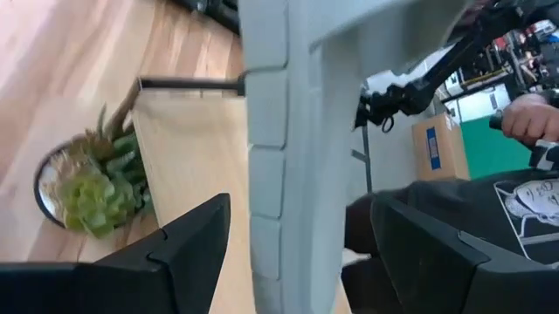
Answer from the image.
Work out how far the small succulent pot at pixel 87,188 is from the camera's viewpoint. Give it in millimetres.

269 millimetres from the camera.

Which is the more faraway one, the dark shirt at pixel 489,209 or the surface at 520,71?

The surface at 520,71 sits farther back.

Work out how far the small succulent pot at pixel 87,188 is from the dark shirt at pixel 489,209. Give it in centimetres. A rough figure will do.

Around 77 centimetres, point to point.

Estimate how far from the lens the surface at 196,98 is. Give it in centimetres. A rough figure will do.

Close to 29 centimetres.

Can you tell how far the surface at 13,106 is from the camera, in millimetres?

About 310 millimetres.

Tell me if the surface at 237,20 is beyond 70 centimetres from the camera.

nope

